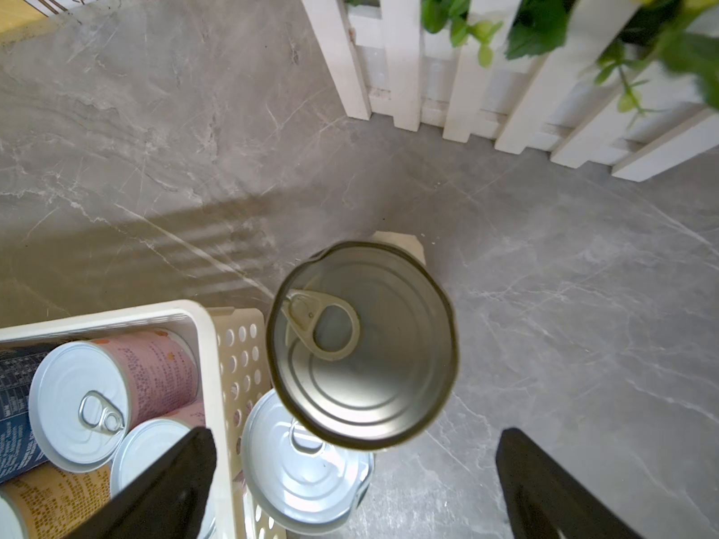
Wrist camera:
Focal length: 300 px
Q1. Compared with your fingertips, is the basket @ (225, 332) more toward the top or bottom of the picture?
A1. top

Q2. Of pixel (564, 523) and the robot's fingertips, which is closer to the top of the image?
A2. the robot's fingertips

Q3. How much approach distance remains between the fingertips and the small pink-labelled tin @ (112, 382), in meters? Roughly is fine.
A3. 0.08

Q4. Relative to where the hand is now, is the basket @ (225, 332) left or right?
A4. left

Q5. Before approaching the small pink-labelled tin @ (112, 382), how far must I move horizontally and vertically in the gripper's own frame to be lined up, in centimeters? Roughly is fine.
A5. left by 15, then down by 5

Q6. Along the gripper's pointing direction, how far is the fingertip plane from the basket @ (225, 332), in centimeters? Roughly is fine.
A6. 7

